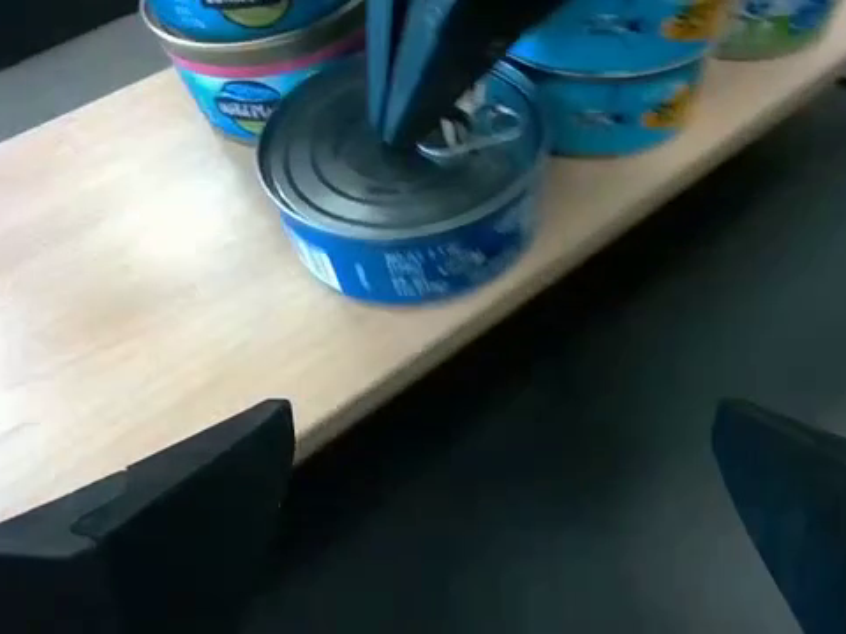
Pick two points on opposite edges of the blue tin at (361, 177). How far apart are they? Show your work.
True size: about 8.4 cm
Edge pixels: (257, 161), (532, 205)
Apparent size = sqrt((532 - 257)^2 + (205 - 161)^2) = 278 px
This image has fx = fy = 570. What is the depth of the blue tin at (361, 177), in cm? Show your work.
Depth = focal length * true size / apparent size = 570 * 8.4 / 278 = 17.2 cm
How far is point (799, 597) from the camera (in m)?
0.084
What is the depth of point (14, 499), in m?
0.149
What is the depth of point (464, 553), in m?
0.173
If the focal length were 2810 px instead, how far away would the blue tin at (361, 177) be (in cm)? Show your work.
Depth = focal length * true size / apparent size = 2810 * 8.4 / 278 = 84.9 cm
